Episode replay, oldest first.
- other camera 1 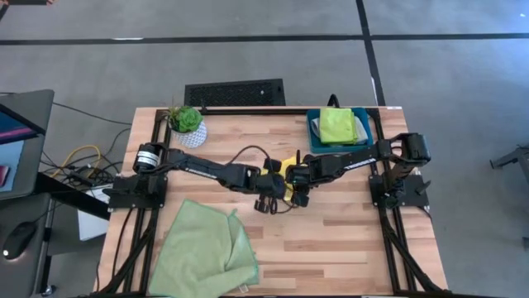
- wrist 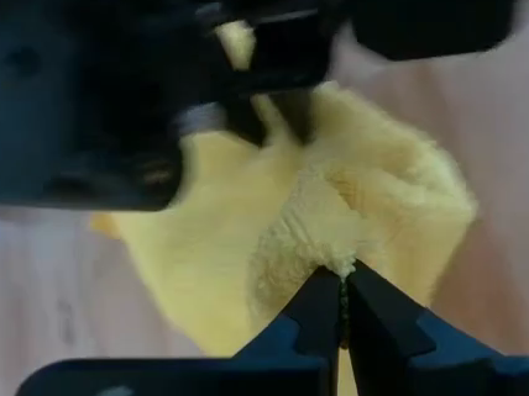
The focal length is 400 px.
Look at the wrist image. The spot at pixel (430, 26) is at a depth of nine centimetres.
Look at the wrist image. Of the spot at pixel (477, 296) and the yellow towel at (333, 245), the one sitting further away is the spot at pixel (477, 296).
